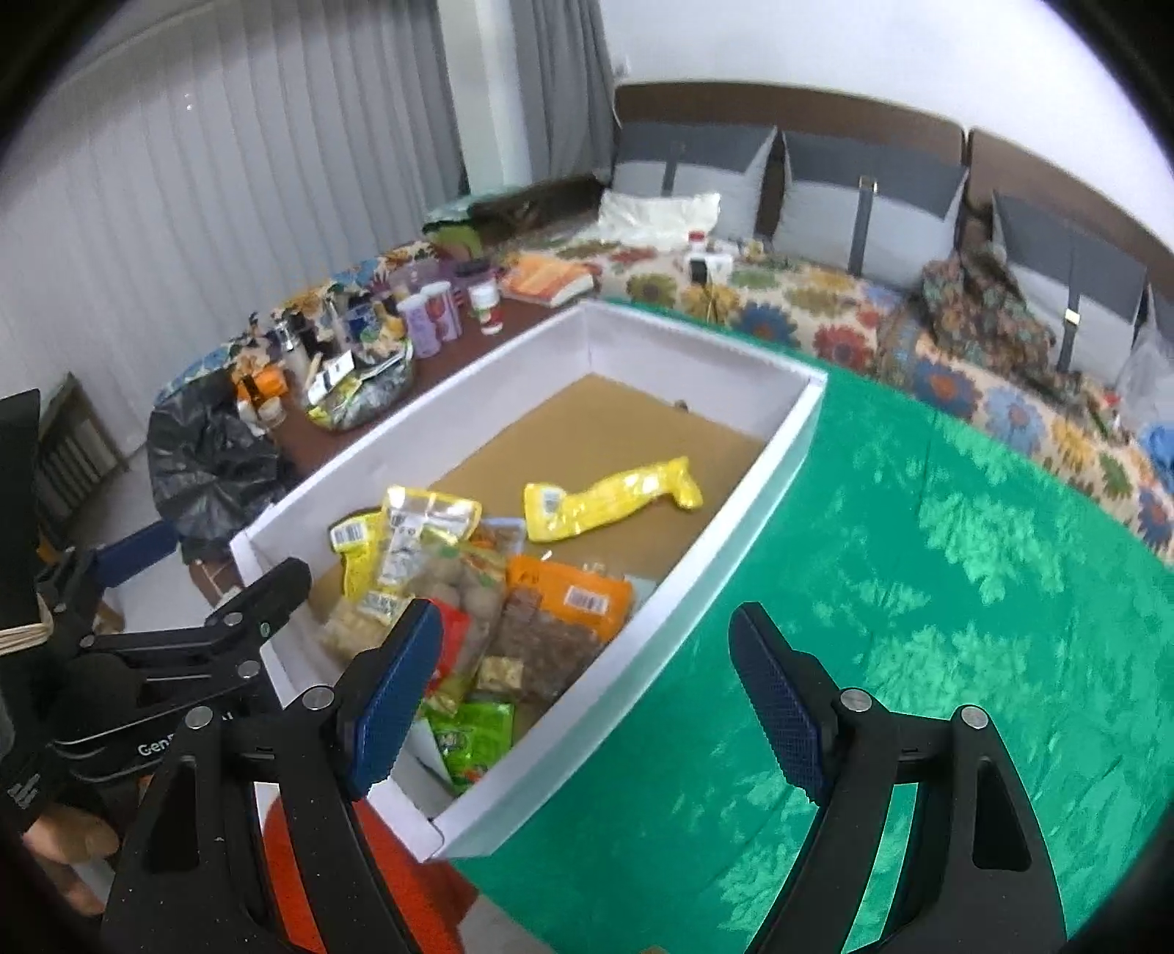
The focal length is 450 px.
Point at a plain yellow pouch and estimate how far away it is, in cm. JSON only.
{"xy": [556, 514], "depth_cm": 41.6}
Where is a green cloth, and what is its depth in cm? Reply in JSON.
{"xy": [943, 574], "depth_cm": 31.3}
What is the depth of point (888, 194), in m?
0.80
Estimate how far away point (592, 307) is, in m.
0.52
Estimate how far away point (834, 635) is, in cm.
30.0
